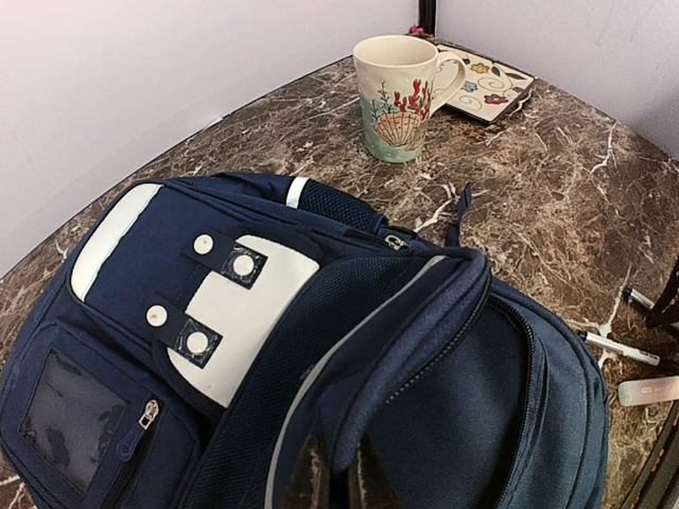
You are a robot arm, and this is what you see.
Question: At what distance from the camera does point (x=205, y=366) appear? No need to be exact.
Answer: Around 21 centimetres.

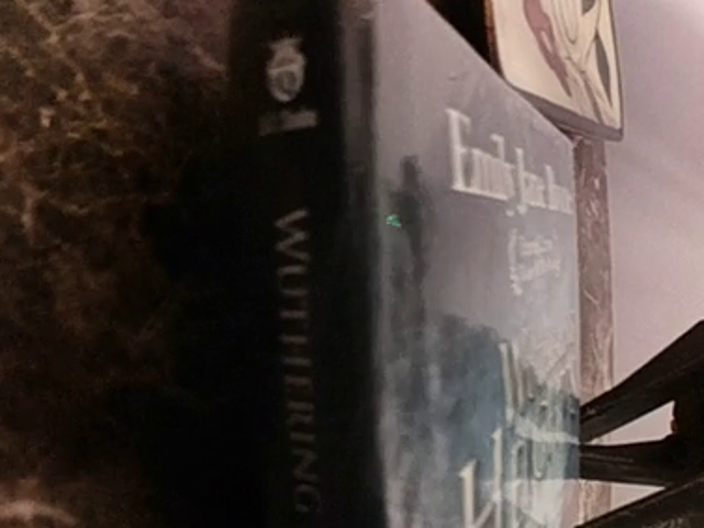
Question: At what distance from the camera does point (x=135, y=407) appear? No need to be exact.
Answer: Around 7 centimetres.

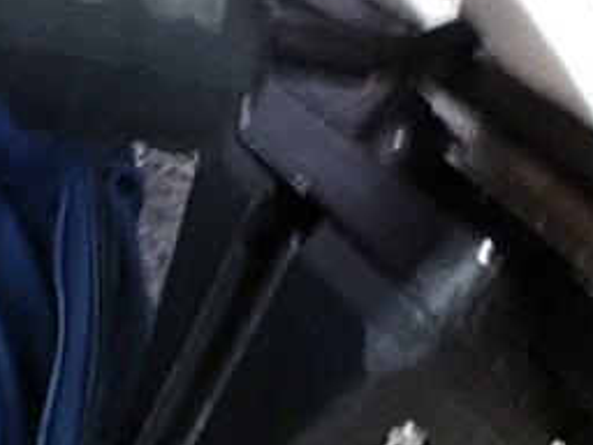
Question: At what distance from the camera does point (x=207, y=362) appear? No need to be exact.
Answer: Around 11 centimetres.

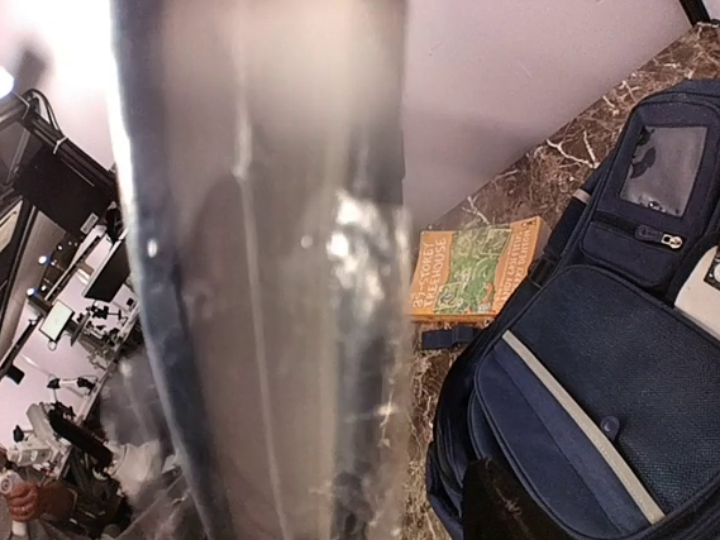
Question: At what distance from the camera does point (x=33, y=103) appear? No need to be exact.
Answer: Around 64 centimetres.

